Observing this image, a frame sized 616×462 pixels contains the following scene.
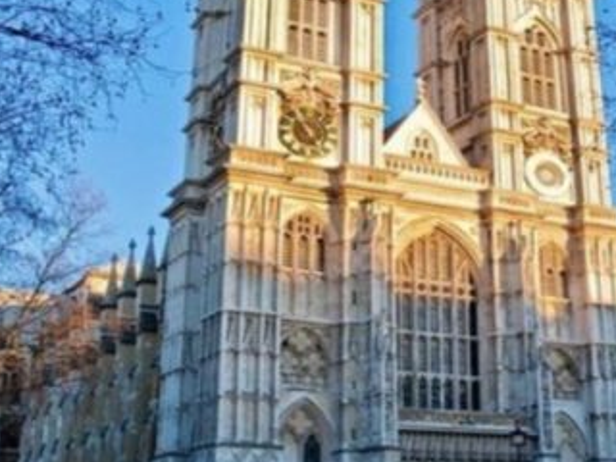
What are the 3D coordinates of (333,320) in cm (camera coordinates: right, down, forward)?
(107, 362, 4193)

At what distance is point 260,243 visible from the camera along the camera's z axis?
4079cm

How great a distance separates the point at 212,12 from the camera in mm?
48909

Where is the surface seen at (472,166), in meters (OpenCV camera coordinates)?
(7.75, -3.04, 48.26)

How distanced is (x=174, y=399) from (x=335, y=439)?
6.70 m

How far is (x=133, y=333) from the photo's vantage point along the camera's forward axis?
171 ft

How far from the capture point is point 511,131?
156 feet

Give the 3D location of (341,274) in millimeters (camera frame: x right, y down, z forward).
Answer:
(1397, 1767, 42351)

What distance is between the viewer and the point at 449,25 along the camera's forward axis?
2117 inches

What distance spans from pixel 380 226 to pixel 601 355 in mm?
11618

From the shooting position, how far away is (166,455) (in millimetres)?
40935

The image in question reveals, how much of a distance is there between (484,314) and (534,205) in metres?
5.62

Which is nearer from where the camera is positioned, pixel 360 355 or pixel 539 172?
pixel 360 355

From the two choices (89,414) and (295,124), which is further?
(89,414)

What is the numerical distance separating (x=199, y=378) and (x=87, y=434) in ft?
51.4

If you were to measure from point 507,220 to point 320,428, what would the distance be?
1253 cm

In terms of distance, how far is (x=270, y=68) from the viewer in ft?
144

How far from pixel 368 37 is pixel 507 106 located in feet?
23.9

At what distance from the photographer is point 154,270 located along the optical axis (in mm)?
53333

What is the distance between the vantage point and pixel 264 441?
3833cm
